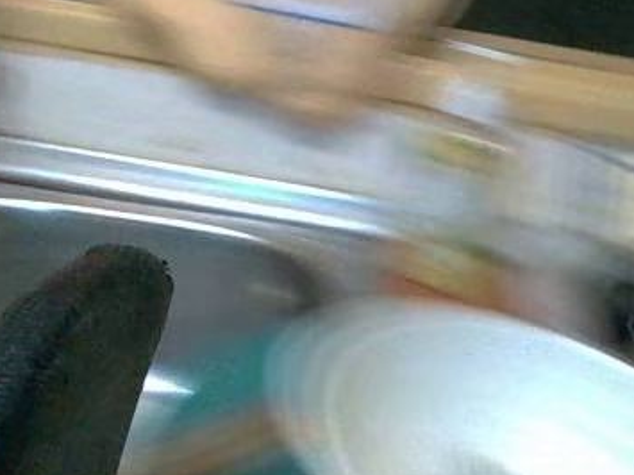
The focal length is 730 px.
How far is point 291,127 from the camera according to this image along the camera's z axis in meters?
0.660

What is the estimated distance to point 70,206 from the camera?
59.9cm

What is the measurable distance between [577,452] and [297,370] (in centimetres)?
12.4

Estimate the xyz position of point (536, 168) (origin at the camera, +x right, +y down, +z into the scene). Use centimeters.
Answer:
(20.3, -6.4, 65.0)

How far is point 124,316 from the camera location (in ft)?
0.284

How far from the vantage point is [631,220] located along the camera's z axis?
1.776 ft

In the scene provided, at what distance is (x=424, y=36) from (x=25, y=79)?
14.80 inches

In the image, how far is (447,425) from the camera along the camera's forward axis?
29.6 centimetres

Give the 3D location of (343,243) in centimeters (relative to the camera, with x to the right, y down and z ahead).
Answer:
(2.2, 0.5, 60.3)

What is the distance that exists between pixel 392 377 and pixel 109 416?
0.218 m

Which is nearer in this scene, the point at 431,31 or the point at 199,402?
the point at 199,402

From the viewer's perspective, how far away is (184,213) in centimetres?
61.3

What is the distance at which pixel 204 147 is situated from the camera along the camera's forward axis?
0.671 m

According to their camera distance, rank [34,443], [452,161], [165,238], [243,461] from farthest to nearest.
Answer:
[165,238]
[452,161]
[243,461]
[34,443]

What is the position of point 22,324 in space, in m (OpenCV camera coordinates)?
(-0.029, 0.008, 0.072)

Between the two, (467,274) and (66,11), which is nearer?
(467,274)

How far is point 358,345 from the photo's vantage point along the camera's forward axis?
0.283 meters

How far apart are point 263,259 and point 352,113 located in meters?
0.168

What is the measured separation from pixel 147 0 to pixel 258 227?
0.225 m

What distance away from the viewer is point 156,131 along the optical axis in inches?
26.35

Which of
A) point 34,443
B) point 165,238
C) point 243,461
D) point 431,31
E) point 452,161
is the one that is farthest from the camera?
point 431,31

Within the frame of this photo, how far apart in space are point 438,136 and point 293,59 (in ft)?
0.550

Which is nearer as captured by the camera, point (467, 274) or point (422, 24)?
point (467, 274)
